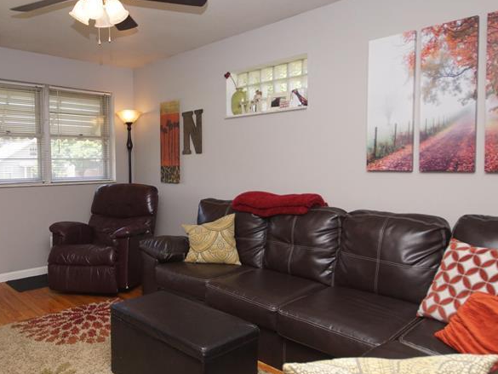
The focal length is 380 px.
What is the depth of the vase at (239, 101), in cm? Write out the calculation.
Endpoints: (239, 88), (239, 115)
Actual size ~ 26.0 cm
Size in pixels = 115 - 88 = 27 px
Distance from the camera = focal length * actual size / size in pixels = 380 * 26.0 / 27 = 365.9 cm
